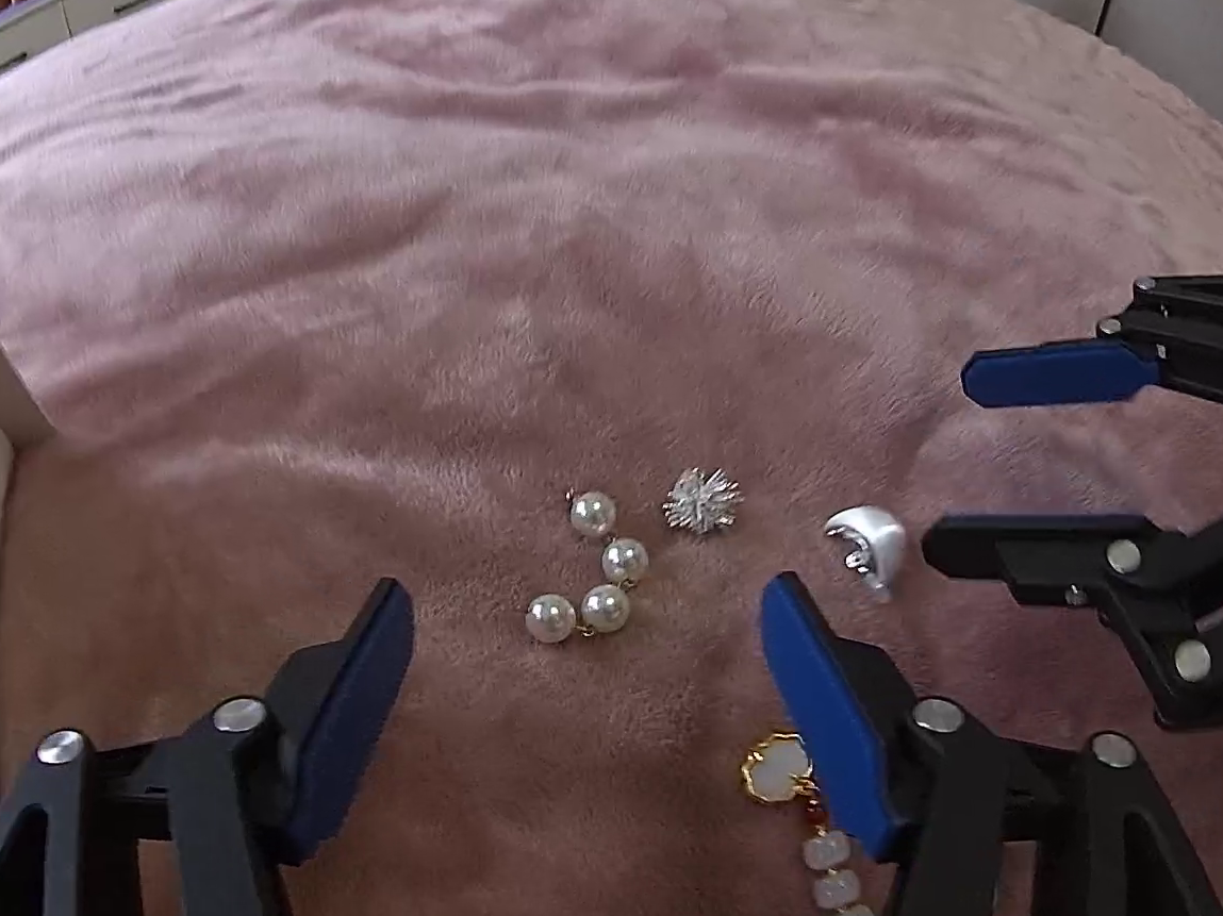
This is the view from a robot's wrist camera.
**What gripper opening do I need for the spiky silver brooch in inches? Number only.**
0.8

